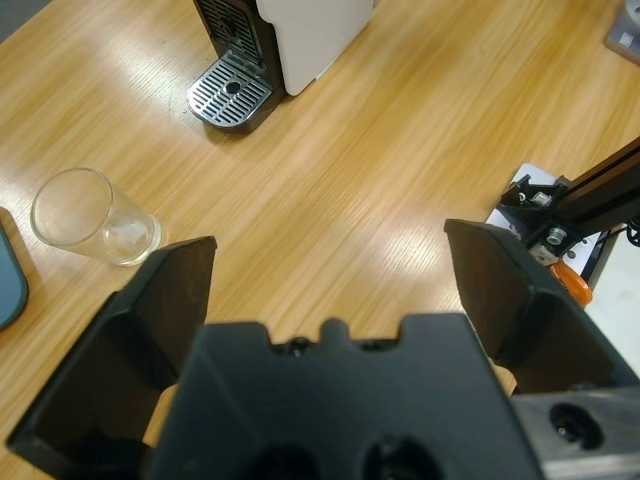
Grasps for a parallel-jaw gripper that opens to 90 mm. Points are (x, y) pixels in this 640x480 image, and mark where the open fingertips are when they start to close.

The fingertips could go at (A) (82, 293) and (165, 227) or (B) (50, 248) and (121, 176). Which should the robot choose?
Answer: B

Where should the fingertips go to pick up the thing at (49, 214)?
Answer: [[64, 260], [121, 178]]

